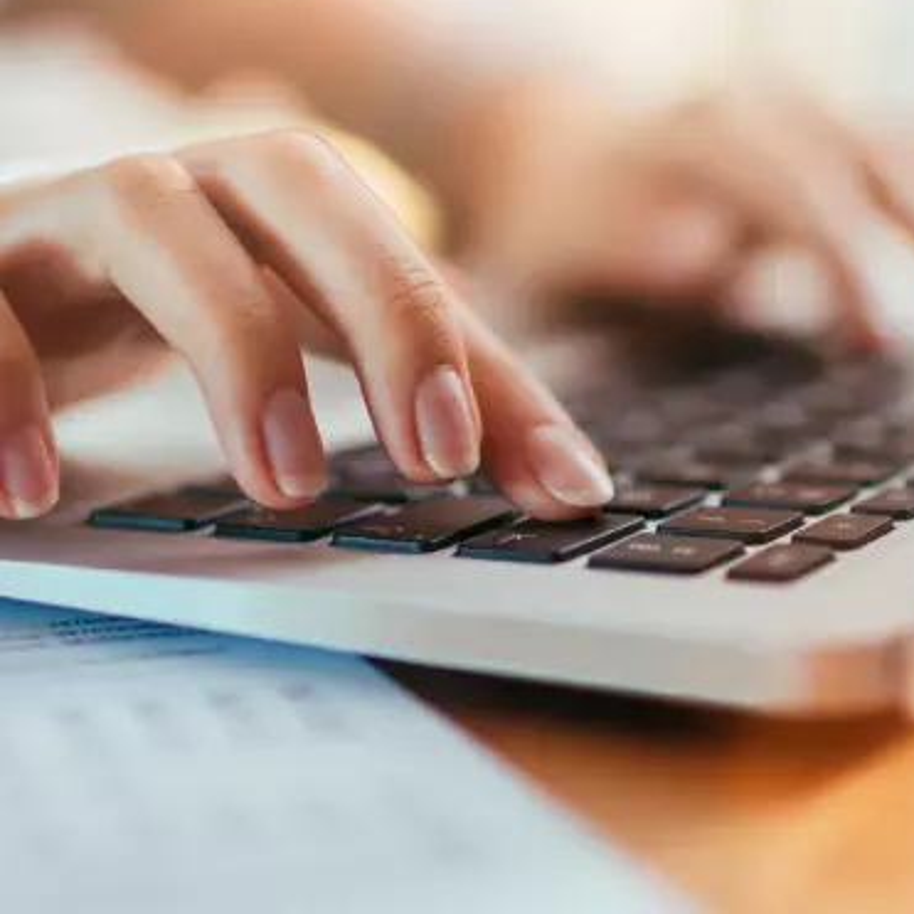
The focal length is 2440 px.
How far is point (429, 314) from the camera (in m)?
0.282
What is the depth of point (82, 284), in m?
0.301
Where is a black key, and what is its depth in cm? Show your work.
Location: (424, 525)
Edge pixels: (333, 540), (513, 511)
Size in pixels = √((513 - 333)² + (540 - 511)²) = 182 px
Real size ≈ 2.1 cm
Depth = focal length × real size / size in pixels = 2440 × 2.1 / 182 = 28.2 cm
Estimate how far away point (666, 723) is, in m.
0.240
